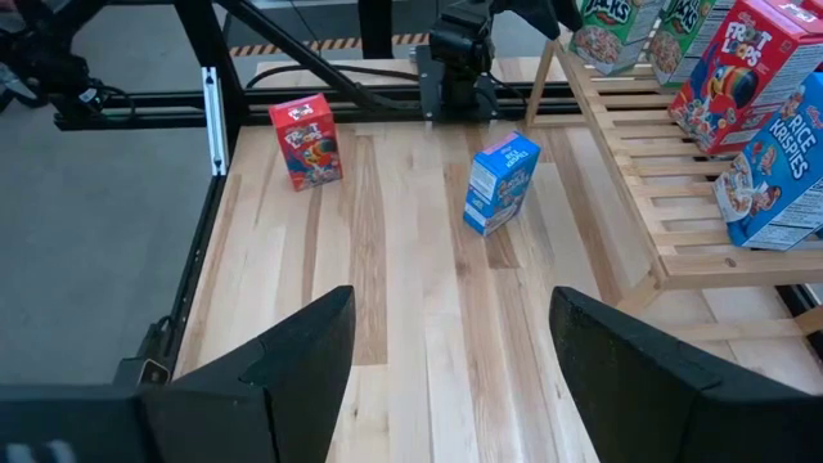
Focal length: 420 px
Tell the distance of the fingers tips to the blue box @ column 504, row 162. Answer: Approx. 39.5 centimetres
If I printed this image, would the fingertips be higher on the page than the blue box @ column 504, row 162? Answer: No
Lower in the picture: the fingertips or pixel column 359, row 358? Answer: Pixel column 359, row 358
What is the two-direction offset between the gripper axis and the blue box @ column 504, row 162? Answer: Right: 9.3 centimetres and down: 3.4 centimetres
